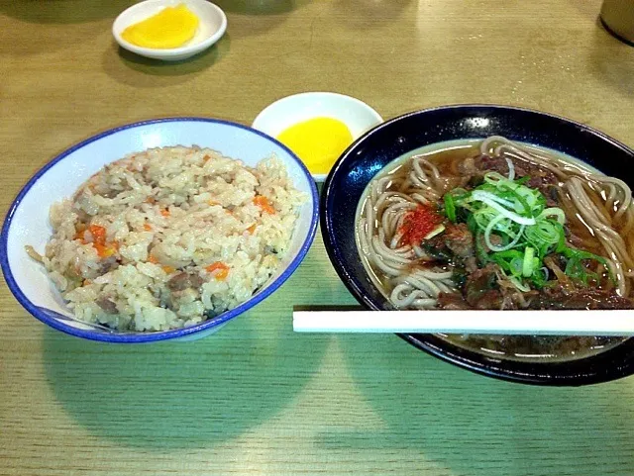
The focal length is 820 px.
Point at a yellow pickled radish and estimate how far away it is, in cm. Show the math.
Pixel: (317, 142)
Edge pixels: (277, 139), (352, 142)
Size in the image = √((352 − 277)² + (142 − 139)²) = 75 px
True size ≈ 5.0 cm
Depth = focal length × true size ÷ size in the image = 820 × 5.0 ÷ 75 = 54.7 cm
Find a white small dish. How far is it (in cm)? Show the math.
Pixel: (314, 110)
Edge pixels: (254, 120), (377, 114)
Size in the image = √((377 − 254)² + (120 − 114)²) = 123 px
True size ≈ 8.6 cm
Depth = focal length × true size ÷ size in the image = 820 × 8.6 ÷ 123 = 57.3 cm
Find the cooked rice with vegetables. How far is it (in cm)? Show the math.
Pixel: (169, 238)
Edge pixels: (49, 271), (304, 200)
Size in the image = √((304 − 49)² + (271 − 200)²) = 265 px
True size ≈ 13.7 cm
Depth = focal length × true size ÷ size in the image = 820 × 13.7 ÷ 265 = 42.4 cm
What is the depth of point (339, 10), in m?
0.711
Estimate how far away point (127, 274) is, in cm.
40.5
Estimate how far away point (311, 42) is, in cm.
67.2
